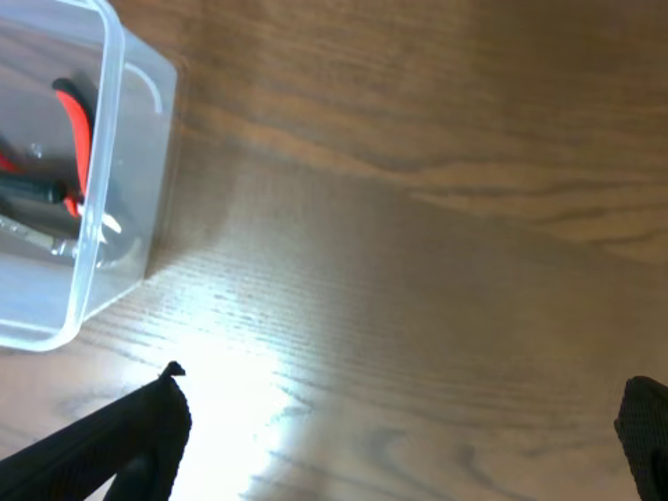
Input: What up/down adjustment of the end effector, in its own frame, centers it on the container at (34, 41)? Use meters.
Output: 0.073 meters up
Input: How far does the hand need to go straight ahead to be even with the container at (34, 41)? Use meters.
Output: Approx. 0.258 meters
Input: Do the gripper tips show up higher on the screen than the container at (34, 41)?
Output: No
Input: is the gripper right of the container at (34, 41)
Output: Yes
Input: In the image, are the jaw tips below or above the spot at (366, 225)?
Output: Below
